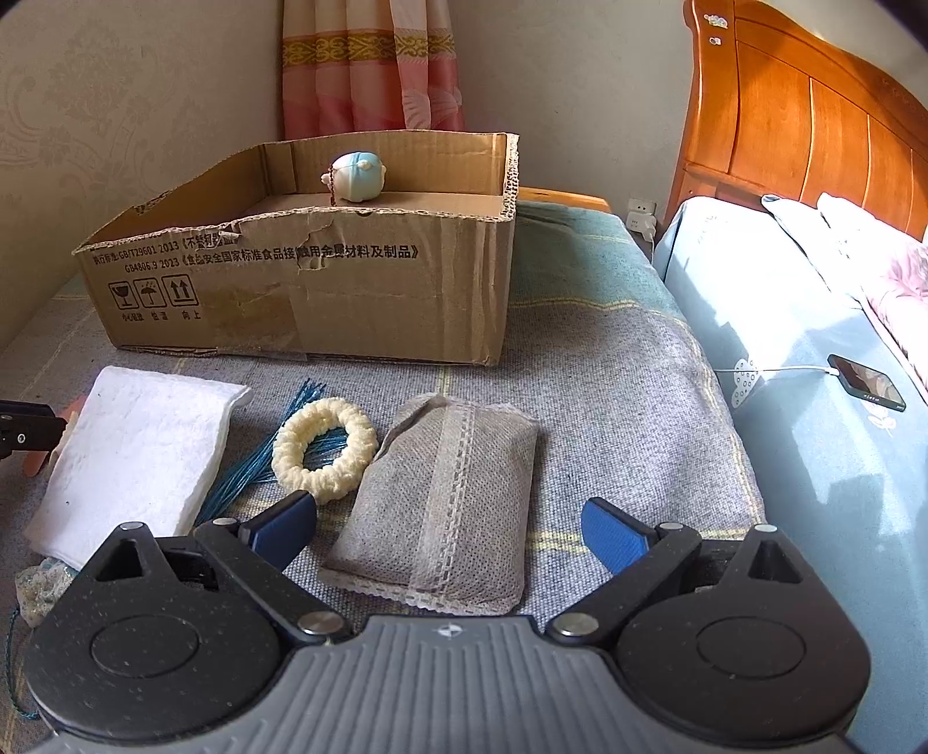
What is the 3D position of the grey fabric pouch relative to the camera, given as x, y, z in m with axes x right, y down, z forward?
(-0.005, 0.043, 0.130)

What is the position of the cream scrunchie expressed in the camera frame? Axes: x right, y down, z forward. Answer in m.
(-0.043, 0.030, 0.147)

